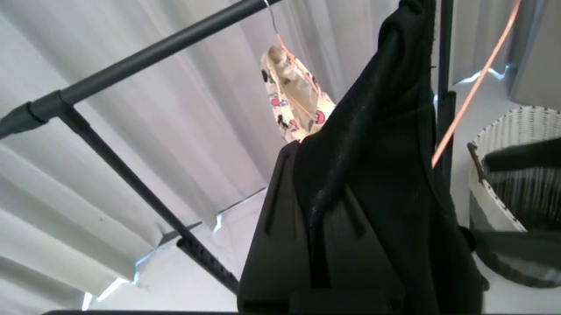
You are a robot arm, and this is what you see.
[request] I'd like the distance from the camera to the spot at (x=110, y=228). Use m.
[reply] 1.454 m.
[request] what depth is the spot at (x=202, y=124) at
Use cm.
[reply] 130.0 cm.
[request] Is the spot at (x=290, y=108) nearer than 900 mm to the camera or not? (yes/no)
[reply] Yes.
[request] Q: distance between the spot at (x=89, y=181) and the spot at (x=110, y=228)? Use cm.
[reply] 32.3 cm.
